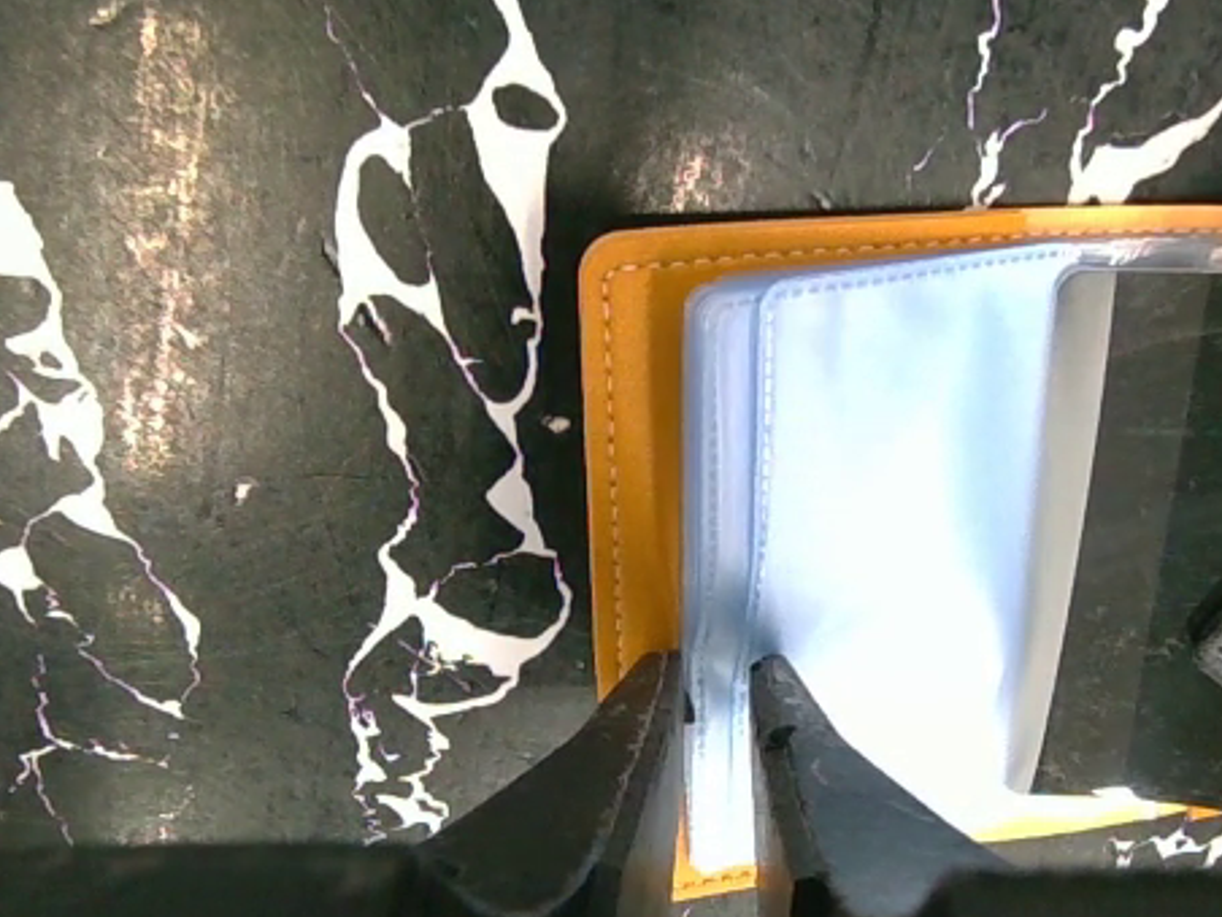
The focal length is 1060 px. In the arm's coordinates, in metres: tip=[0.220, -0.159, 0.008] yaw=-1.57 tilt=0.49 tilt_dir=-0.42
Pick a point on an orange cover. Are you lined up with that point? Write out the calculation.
Orange cover: pixel (642, 274)
Going straight down, the gripper lands at: (712, 676)
Offset right in the picture ≈ -0.009 m
Offset up in the picture ≈ 0.056 m
Picture right, in the arm's axes = (cos(yaw), sin(yaw)) = (cos(-1.57), sin(-1.57)) = (0.001, -1.000)
Picture up, in the arm's axes = (-sin(yaw), cos(yaw)) = (1.000, 0.001)
Move = offset right × picture right + offset up × picture up = -0.009 × (0.001, -1.000) + 0.056 × (1.000, 0.001) = (0.056, 0.009) m
Target = tip + move = (0.220, -0.159) + (0.056, 0.009) = (0.276, -0.150) m
Distance to move = √(0.056² + 0.009²) = 0.057 m
Lined up (within 0.02 m)? 0.057 ≥ 0.02, so no
